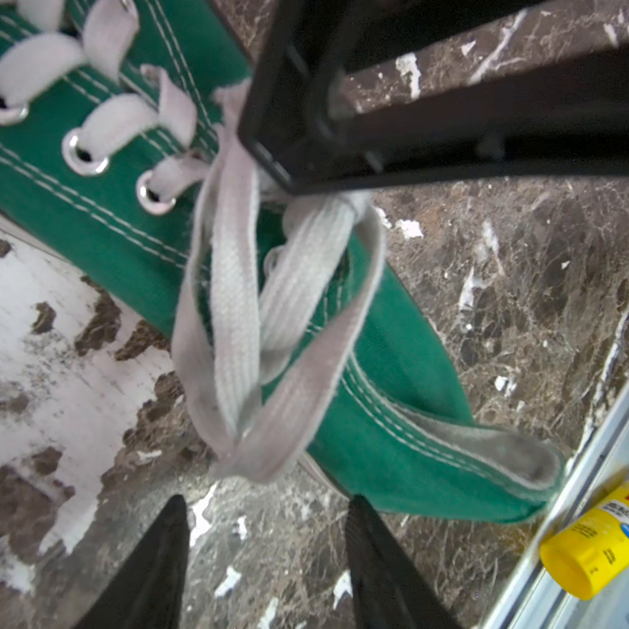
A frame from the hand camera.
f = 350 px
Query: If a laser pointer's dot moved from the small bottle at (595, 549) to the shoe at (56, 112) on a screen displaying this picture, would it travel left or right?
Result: left
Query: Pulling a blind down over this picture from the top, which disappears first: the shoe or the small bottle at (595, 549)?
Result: the shoe
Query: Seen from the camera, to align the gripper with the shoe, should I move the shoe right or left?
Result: right
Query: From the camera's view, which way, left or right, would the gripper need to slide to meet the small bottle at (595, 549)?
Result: right
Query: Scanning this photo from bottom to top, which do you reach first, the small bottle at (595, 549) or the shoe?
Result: the small bottle
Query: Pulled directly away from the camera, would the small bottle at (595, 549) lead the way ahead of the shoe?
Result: yes
